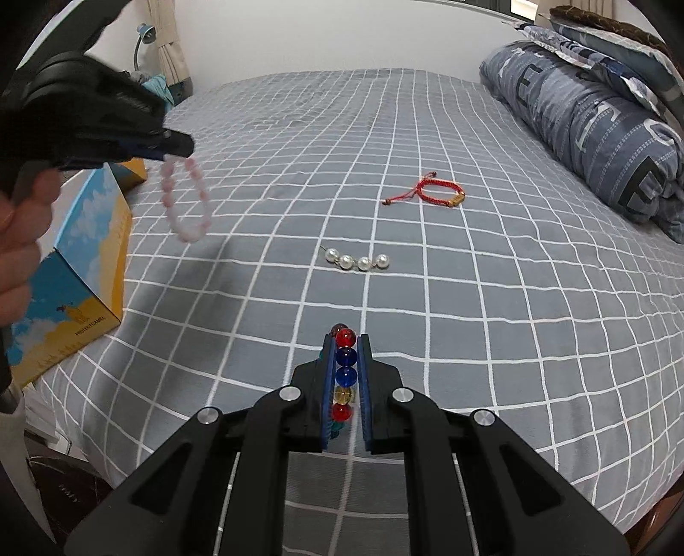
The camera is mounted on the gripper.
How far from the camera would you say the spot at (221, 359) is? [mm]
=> 174 mm.
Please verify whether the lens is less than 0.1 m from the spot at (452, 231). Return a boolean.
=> False
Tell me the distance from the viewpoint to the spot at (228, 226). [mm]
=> 274 mm.
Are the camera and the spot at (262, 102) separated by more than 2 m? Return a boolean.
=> False
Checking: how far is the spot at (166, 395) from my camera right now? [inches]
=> 5.9 in.
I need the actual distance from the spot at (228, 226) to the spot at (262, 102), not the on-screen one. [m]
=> 0.748 m.
